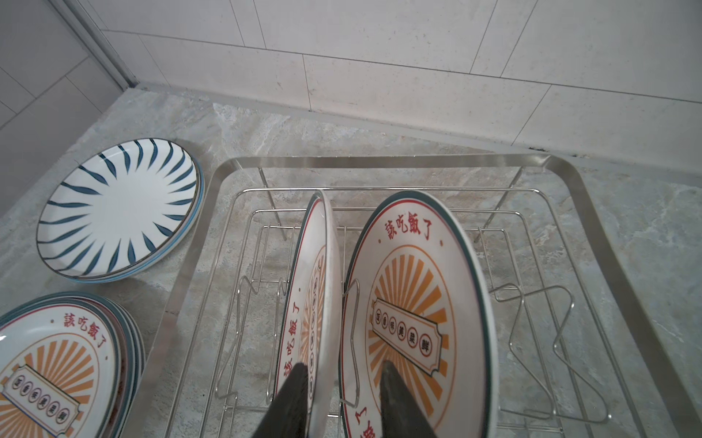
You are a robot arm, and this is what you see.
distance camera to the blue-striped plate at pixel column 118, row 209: 0.332 m
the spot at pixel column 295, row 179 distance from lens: 0.355 m
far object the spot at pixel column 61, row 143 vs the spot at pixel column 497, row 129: The spot at pixel column 61, row 143
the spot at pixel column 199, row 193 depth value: 0.324 m
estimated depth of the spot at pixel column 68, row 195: 0.343 m
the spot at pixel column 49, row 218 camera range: 0.323 m
